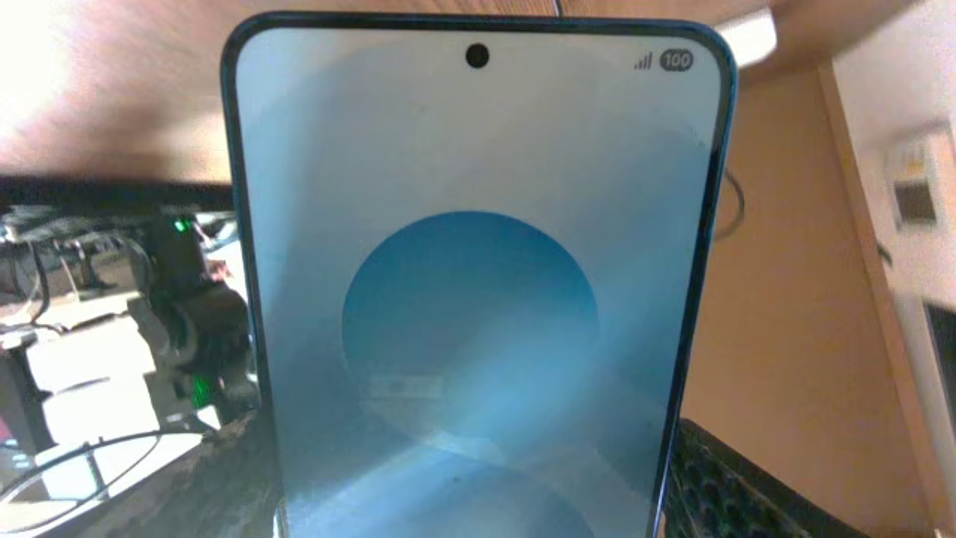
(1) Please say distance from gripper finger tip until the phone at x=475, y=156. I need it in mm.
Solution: 55mm, roughly.
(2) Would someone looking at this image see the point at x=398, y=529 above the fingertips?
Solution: No.
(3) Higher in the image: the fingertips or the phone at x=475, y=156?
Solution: The phone at x=475, y=156 is higher in the image.
